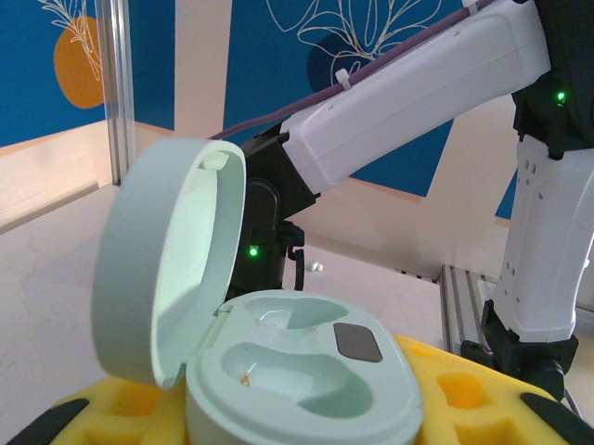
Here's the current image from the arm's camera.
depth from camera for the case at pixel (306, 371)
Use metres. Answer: about 0.076 m
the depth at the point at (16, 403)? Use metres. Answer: about 0.360 m
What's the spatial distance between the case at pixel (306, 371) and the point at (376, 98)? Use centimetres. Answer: about 20.8 cm
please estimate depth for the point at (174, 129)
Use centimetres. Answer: about 76.8 cm
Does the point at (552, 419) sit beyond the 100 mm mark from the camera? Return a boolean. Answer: false
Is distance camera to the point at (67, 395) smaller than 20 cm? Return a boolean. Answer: false
